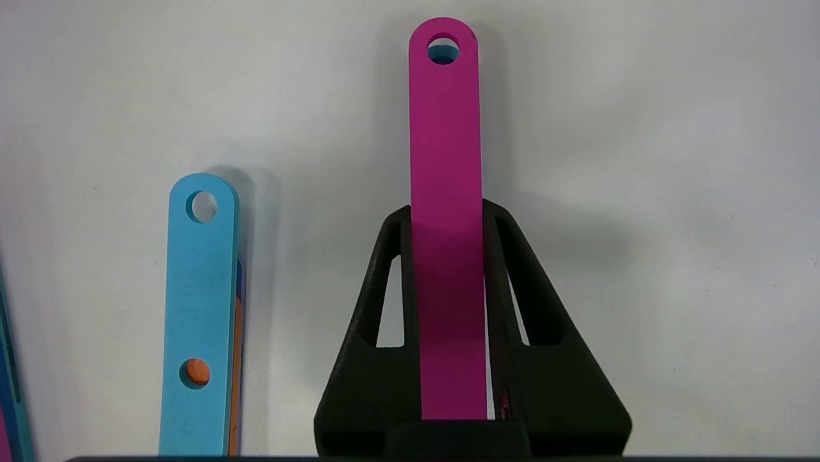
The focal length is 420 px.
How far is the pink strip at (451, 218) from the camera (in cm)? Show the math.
Real size: about 1.9 cm
Opposite edges: (412, 219), (482, 218)
Apparent size = sqrt((482 - 412)^2 + (219 - 218)^2) = 70 px
Distance from the camera = focal length * real size / apparent size = 420 * 1.9 / 70 = 11.4 cm
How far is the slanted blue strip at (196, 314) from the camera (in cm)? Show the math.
Real size: about 2.0 cm
Opposite edges: (166, 314), (233, 316)
Apparent size = sqrt((233 - 166)^2 + (316 - 314)^2) = 67 px
Distance from the camera = focal length * real size / apparent size = 420 * 2.0 / 67 = 12.5 cm
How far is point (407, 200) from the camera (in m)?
0.13
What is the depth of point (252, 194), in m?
0.13
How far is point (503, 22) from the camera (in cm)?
12.9
